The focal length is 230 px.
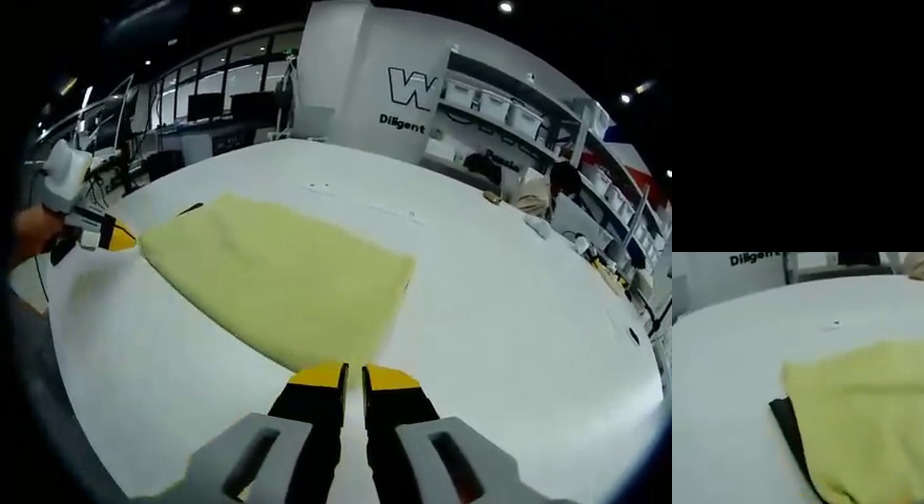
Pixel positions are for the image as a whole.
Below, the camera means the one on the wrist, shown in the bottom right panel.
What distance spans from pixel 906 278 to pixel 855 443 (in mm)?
935

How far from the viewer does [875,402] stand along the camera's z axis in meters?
0.216

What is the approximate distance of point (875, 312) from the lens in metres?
0.471

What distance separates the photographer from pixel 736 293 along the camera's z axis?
2.382m

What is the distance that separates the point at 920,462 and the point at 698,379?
323 millimetres

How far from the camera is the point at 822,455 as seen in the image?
0.557ft

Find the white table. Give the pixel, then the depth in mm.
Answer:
(686, 483), 182 mm

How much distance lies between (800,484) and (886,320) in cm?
36.3

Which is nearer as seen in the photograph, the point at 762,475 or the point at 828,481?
the point at 828,481

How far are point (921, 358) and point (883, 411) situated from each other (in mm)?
122

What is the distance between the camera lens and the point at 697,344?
495 millimetres

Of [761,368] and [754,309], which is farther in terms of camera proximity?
[754,309]

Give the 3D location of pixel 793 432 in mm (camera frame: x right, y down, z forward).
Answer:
(-5, 47, 201)

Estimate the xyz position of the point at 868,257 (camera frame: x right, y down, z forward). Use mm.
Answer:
(570, -1136, 1901)

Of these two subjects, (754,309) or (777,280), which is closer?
(754,309)

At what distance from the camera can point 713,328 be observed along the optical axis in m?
0.581

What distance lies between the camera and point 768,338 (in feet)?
1.399

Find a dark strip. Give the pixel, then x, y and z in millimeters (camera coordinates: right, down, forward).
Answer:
[799, 448], at (0, 56, 184)

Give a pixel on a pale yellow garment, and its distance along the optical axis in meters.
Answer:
(923,417), 0.190 meters

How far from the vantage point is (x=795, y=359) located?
13.14 inches
